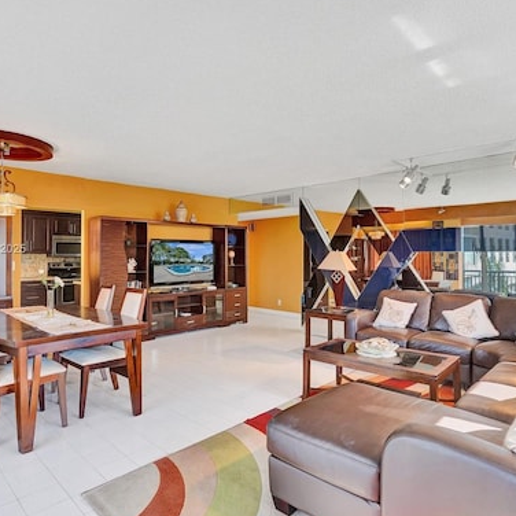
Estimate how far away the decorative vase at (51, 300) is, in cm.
385.4
